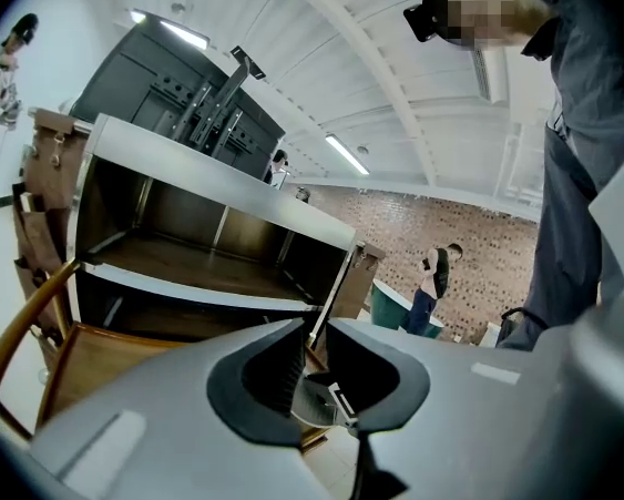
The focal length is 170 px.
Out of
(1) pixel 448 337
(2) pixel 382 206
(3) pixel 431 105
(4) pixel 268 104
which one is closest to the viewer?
(3) pixel 431 105

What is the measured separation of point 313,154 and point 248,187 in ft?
15.549

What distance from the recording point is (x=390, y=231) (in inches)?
128.65

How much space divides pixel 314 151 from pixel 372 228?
8.646 feet

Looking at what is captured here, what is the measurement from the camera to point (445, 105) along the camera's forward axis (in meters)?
1.236

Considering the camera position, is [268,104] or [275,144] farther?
[268,104]

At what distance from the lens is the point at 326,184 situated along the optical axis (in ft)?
16.133

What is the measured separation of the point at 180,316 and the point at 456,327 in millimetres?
3320

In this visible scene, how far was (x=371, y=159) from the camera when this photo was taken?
10.826ft

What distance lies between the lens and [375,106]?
6.109 feet

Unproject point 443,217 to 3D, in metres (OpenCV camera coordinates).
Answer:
(2.413, -0.563, 2.546)

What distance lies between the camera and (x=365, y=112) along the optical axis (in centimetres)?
205.9

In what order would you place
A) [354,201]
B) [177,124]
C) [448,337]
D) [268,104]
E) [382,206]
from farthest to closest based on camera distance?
1. [354,201]
2. [382,206]
3. [268,104]
4. [448,337]
5. [177,124]

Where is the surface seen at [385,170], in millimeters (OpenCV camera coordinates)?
(1741, -1892, 3528)

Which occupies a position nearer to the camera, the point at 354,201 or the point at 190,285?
the point at 190,285

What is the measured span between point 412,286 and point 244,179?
3.194 meters

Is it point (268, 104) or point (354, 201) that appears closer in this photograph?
point (268, 104)

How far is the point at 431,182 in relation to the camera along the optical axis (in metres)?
2.686

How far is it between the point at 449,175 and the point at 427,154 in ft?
2.604

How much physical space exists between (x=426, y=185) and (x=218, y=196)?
3792mm

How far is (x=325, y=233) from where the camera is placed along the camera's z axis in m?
0.480

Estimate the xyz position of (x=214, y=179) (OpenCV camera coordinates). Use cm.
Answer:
(-19.2, -13.7, 28.6)

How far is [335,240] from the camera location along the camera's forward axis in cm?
51.1
